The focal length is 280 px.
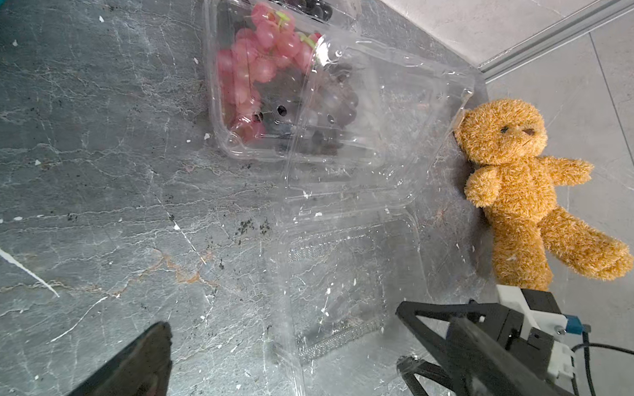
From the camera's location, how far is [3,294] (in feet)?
0.528

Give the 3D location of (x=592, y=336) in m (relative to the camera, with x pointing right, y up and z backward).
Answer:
(0.500, -0.234, -0.537)

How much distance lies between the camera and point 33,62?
0.185 m

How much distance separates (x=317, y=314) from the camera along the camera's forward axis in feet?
0.912

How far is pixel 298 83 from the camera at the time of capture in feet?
0.795

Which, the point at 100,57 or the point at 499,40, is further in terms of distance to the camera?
the point at 499,40

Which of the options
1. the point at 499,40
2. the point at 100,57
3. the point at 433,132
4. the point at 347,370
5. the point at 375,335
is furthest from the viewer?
the point at 499,40

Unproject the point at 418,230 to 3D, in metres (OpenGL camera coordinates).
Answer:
(0.140, -0.041, -0.397)

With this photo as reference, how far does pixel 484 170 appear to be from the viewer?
46.5cm

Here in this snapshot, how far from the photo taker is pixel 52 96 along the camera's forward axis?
188mm

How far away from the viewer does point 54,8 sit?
0.197 m

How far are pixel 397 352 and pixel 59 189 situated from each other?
34.2 centimetres

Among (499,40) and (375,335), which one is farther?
(499,40)

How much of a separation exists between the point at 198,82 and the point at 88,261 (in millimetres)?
159

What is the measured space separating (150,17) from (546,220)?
588 mm

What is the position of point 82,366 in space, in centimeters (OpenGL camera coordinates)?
(-14.5, -9.7, -17.5)

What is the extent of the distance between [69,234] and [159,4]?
0.196 m

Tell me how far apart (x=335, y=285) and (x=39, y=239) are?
23.7cm

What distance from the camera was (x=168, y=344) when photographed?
9.7cm

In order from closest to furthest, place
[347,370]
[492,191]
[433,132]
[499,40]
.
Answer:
[347,370] < [492,191] < [433,132] < [499,40]

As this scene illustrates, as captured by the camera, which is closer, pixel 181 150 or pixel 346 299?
pixel 181 150

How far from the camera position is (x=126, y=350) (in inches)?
3.10

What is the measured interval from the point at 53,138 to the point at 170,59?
4.18 inches
